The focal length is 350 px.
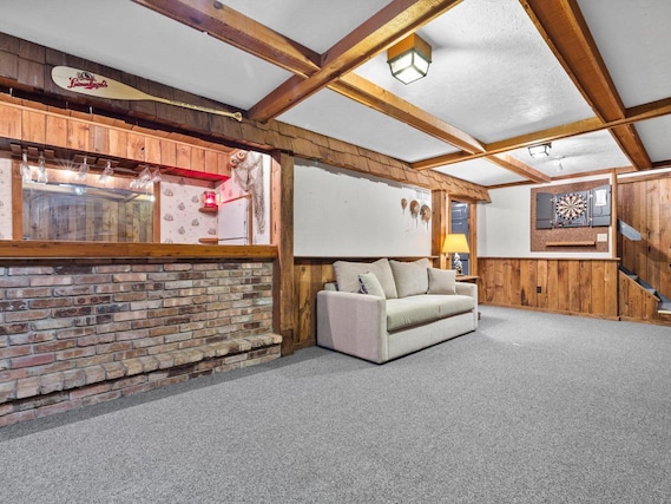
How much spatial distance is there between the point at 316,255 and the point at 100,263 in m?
1.94

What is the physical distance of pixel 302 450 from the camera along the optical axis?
1.76m

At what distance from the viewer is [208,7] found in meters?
1.71

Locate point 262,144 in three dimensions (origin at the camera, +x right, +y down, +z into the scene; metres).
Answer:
(-0.68, -1.00, 3.25)

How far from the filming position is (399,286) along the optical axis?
14.1ft

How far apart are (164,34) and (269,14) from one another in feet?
2.19

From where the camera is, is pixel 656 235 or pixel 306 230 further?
pixel 656 235

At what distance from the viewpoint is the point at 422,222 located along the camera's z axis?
525 cm

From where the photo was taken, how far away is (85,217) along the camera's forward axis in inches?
177

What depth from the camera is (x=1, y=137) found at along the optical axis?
10.1 ft

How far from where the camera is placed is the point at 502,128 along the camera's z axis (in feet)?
11.4

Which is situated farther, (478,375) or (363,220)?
(363,220)

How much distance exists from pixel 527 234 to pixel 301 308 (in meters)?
4.54

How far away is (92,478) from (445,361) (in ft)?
8.49

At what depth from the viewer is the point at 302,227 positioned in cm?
371

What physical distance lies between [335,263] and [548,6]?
2775mm

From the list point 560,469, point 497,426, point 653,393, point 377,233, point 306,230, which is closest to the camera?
point 560,469

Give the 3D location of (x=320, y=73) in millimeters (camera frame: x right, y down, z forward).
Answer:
(-96, -1155, 2249)

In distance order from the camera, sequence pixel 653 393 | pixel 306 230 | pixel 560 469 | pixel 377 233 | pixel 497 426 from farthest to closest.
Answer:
1. pixel 377 233
2. pixel 306 230
3. pixel 653 393
4. pixel 497 426
5. pixel 560 469

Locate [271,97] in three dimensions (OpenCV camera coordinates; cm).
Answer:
(-50, -122, 276)

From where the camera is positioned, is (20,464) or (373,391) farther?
(373,391)

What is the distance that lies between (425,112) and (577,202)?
3945mm

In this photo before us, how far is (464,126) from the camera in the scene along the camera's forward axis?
11.4ft
